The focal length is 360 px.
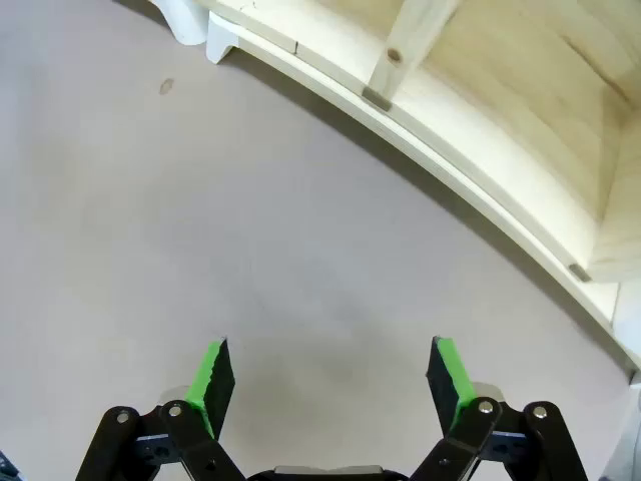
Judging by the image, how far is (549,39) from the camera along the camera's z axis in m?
0.24

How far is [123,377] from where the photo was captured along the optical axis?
0.23 m

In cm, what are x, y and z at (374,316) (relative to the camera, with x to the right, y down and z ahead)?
(3.8, 4.9, 25.5)

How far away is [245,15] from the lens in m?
0.21

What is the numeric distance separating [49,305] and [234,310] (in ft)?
0.50

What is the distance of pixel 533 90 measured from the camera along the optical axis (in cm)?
22.7

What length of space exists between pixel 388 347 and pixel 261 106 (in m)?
0.21

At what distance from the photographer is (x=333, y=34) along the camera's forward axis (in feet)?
0.71

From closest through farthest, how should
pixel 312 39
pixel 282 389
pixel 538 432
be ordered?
pixel 538 432
pixel 312 39
pixel 282 389

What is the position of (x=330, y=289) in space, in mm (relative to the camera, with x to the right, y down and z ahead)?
(6, 29, 254)

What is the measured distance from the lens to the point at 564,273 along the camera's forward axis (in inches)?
8.90

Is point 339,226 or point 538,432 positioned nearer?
point 538,432

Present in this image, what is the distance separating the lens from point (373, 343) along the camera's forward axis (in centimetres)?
25.2

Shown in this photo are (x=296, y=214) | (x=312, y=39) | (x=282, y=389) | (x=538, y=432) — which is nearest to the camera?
(x=538, y=432)

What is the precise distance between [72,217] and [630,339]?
0.47 m

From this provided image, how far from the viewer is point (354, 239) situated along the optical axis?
262 millimetres

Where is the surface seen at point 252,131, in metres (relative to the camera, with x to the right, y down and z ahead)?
(-0.052, -0.089, 0.266)

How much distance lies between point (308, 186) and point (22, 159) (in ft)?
0.85

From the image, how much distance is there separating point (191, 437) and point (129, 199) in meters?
0.22

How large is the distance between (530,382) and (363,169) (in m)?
0.23

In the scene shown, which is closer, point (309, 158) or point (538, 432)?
point (538, 432)

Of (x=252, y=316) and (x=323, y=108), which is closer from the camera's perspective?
(x=252, y=316)

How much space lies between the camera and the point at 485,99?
218 mm
